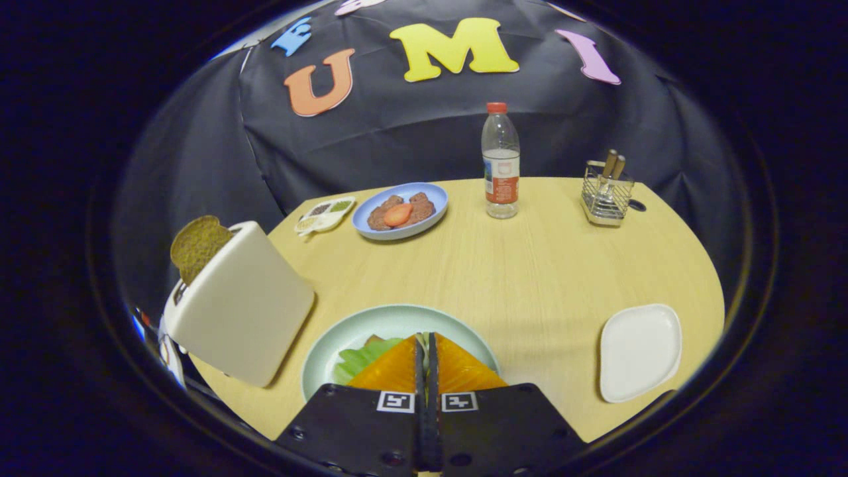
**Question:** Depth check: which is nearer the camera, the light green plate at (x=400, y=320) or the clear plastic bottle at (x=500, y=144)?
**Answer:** the light green plate

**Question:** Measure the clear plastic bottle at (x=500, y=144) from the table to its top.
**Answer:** 21.8 centimetres

